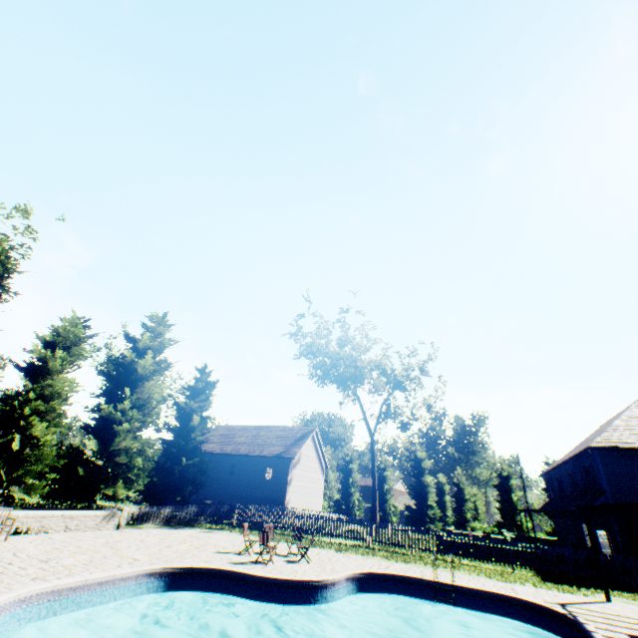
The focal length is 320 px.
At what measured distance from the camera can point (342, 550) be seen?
58.7ft

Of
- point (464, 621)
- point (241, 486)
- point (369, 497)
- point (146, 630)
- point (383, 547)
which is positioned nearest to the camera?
point (146, 630)

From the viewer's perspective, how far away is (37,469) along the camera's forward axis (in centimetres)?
1560

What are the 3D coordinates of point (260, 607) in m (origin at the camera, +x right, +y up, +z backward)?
(-1.91, -9.43, -10.42)

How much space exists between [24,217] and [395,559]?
3349cm

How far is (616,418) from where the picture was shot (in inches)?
939

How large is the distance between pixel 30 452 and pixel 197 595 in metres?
11.7

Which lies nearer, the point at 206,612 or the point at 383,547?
the point at 206,612

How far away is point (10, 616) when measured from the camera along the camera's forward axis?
280 inches

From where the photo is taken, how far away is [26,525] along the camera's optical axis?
1340 cm

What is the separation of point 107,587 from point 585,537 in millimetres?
32083

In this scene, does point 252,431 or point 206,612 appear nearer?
point 206,612

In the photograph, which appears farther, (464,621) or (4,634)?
(464,621)

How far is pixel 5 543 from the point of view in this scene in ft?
37.8

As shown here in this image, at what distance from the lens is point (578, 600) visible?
39.3ft

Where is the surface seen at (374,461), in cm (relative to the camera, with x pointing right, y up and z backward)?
(557, -1429, -3209)

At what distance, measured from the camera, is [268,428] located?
43.6m

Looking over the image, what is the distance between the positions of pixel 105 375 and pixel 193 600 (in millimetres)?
16088

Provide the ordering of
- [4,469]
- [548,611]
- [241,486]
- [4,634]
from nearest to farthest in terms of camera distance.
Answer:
[4,634] < [548,611] < [4,469] < [241,486]

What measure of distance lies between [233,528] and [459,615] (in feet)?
49.8

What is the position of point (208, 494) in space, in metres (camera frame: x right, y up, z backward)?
(-12.95, -20.68, -37.50)

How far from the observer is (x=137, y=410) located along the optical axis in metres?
20.3

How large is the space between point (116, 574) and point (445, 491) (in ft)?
217
